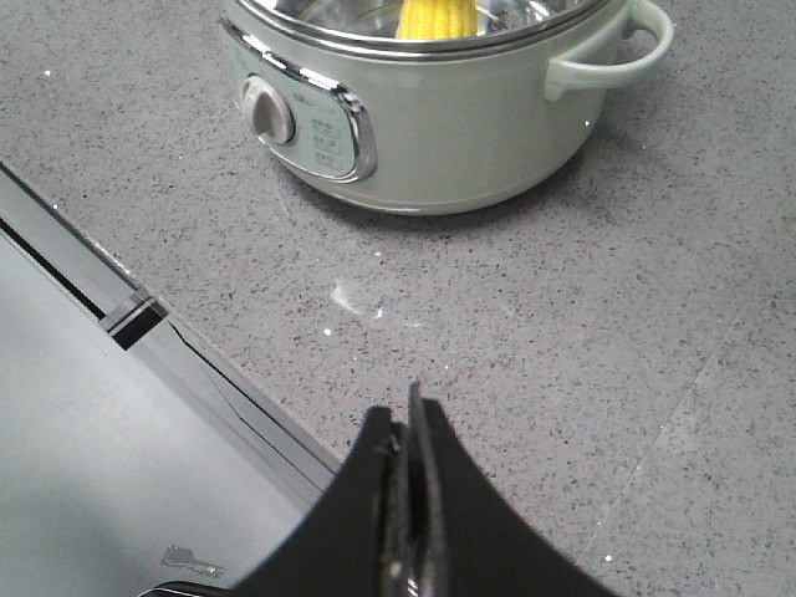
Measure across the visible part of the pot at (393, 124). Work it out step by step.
True size ≈ 21.2 cm
Edge pixels: (239, 107), (601, 107)
Apparent size = 601 - 239 = 362 px
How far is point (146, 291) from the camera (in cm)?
38.4
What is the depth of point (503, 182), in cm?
36.2
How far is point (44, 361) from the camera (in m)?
1.240
